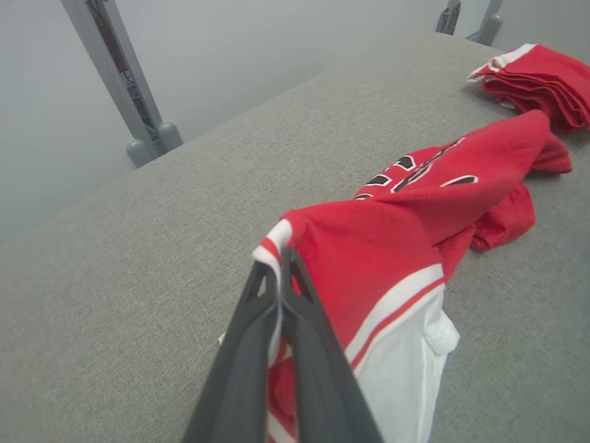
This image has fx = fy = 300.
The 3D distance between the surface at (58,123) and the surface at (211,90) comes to thirty centimetres.
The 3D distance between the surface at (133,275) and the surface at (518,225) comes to thirty-four centimetres.
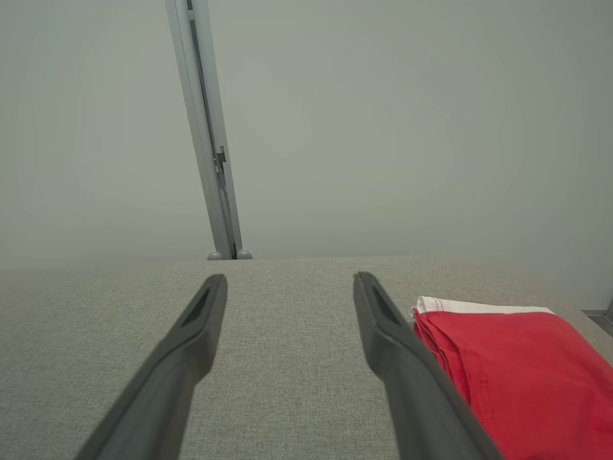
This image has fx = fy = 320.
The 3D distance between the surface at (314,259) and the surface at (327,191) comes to twenty-seven centimetres.
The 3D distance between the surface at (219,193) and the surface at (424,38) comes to fifty-one centimetres.
